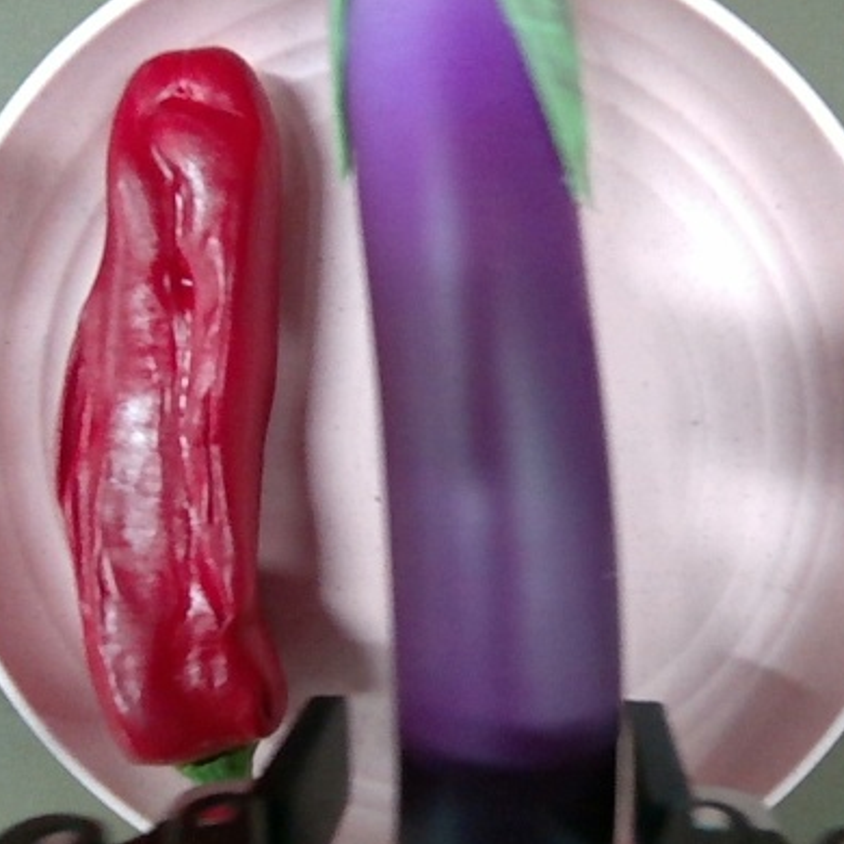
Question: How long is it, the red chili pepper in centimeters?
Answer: around 13.2 centimeters

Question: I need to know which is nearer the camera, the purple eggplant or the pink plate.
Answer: Closer: the purple eggplant

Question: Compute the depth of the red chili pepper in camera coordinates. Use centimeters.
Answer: Its depth is about 15.4 centimeters.

